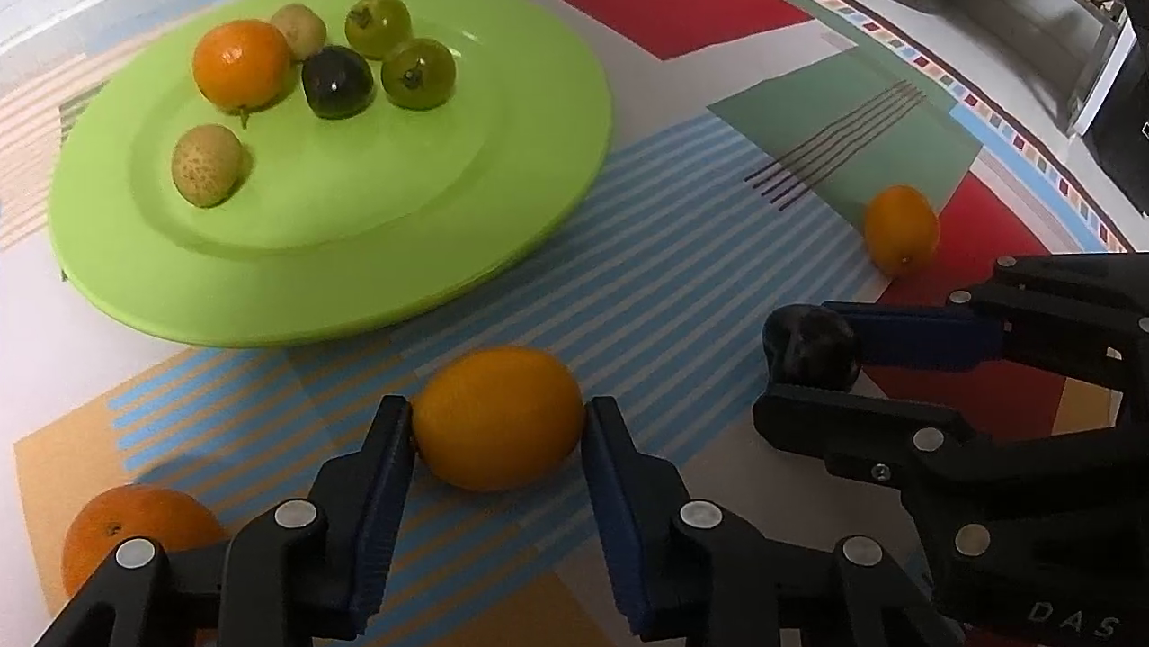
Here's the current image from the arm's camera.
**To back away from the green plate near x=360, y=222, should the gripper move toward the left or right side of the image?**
Right.

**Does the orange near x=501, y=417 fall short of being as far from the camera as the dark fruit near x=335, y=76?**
Yes.

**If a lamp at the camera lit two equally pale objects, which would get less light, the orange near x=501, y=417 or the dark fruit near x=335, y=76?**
The dark fruit.

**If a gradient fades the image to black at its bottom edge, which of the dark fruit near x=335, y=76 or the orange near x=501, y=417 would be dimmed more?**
The orange.

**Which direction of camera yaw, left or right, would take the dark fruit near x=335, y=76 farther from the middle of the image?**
Right.

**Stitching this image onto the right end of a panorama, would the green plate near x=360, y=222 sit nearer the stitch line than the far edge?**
Yes.

